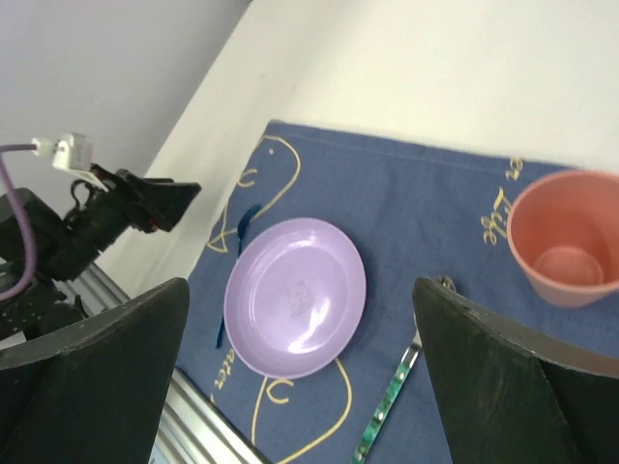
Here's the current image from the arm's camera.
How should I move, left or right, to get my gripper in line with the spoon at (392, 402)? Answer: right
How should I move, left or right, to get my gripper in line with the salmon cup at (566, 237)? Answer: right
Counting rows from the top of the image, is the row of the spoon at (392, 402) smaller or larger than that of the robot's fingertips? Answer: larger
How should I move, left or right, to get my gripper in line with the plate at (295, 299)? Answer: left
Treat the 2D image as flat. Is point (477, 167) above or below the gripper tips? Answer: above
